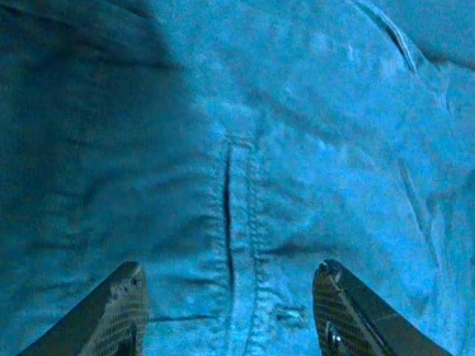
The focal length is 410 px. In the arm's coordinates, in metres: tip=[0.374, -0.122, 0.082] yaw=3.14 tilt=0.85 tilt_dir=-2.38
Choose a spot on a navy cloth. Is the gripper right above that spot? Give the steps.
Navy cloth: pixel (205, 102)
Spot straight below the gripper: (85, 234)
Offset right in the image ≈ 0.050 m
Offset up in the image ≈ 0.058 m
Image right, in the arm's axes = (cos(yaw), sin(yaw)) = (cos(3.14), sin(3.14)) = (-1.000, 0.002)
Image up, in the arm's axes = (-sin(yaw), cos(yaw)) = (-0.002, -1.000)
Move = offset right × image right + offset up × image up = 0.050 × (-1.000, 0.002) + 0.058 × (-0.002, -1.000) = (-0.050, -0.058) m
Target = tip + move = (0.374, -0.122) + (-0.050, -0.058) = (0.324, -0.180) m
Length of the move = √((-0.050)² + (-0.058)²) = 0.077 m
Lined up (within 0.02 m)? 0.077 ≥ 0.02, so no
